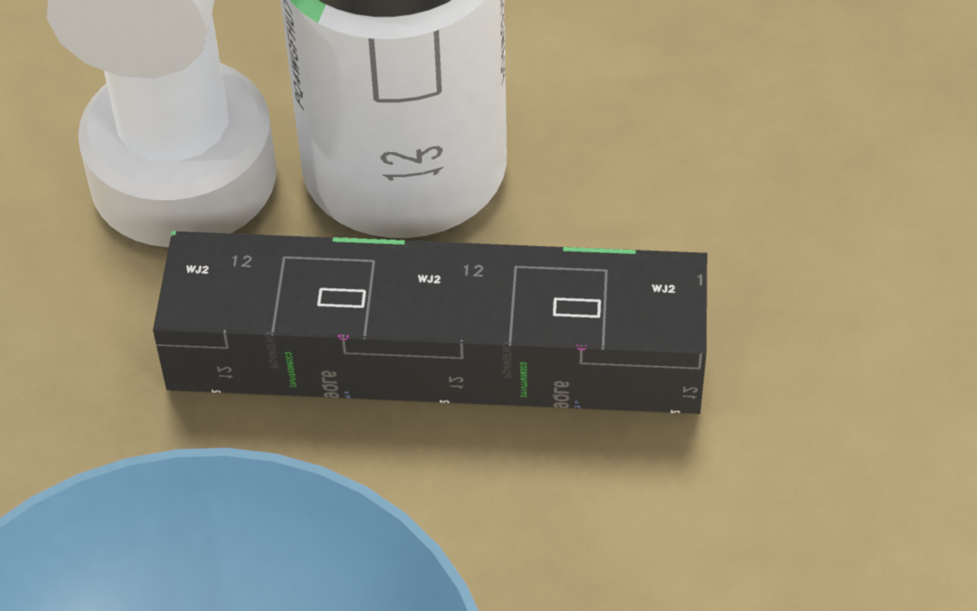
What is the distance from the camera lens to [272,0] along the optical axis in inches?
36.05

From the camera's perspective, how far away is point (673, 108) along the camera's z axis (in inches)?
34.51

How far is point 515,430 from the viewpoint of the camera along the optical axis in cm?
78.7

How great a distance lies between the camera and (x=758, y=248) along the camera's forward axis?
83.4 cm

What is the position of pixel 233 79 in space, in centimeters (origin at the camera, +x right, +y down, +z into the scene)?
(-9.5, -8.4, 84.2)

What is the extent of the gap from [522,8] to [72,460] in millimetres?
267

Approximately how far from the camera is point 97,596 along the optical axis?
28.50 inches

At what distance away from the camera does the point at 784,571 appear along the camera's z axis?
29.56 inches

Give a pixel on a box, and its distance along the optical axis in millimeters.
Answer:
(433, 321), 769 millimeters

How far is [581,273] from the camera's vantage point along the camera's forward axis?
0.781 meters

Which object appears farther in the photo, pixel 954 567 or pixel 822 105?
pixel 822 105

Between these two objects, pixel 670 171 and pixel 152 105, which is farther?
pixel 670 171

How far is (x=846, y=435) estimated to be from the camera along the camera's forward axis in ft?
2.569

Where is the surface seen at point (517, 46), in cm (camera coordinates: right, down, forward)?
(1.1, -10.3, 89.8)

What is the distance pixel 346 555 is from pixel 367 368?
85 millimetres

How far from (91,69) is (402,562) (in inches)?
11.35

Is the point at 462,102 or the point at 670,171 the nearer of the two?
the point at 462,102

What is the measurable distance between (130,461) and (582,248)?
0.178m
